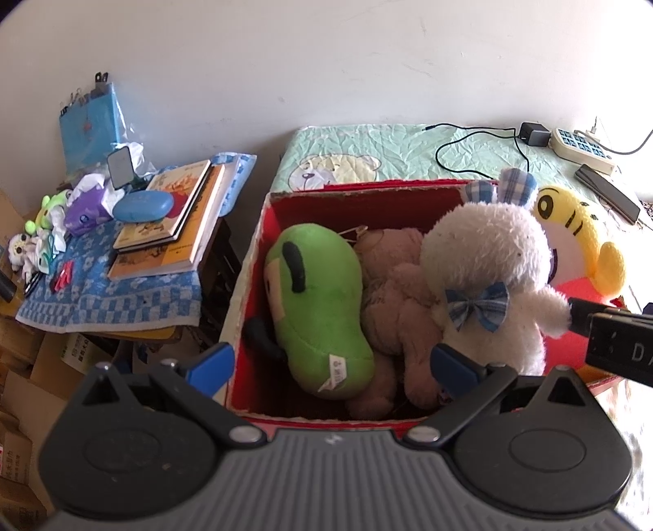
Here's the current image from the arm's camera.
### In this image, would the blue checked cloth at <490, 306> be right or left of the red box at <261, 391>?
right

### Is the green plush at <314, 281> found to the left or right of the blue checked cloth at <490, 306> in this wrist-cam image?
left

### The brown plush at <398, 325> stays put; if you carried the red box at <261, 391> there, would you move it right or left across the image?
right

### Is the green plush at <314, 281> narrow enough to fit between the fingers when they open to 4 centimeters? Return a boolean.
False

